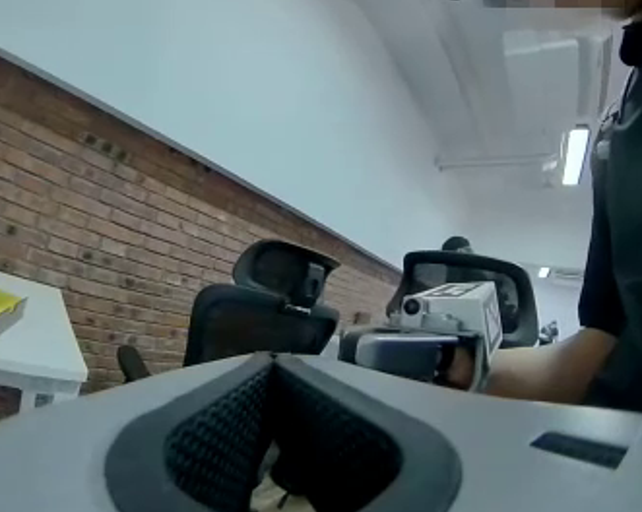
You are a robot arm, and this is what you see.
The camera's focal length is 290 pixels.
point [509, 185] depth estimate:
3.858 meters
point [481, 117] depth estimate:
2.806 meters
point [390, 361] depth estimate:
0.218 meters
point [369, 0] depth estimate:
1.786 meters
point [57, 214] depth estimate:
0.782 meters
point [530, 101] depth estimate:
2.072 meters
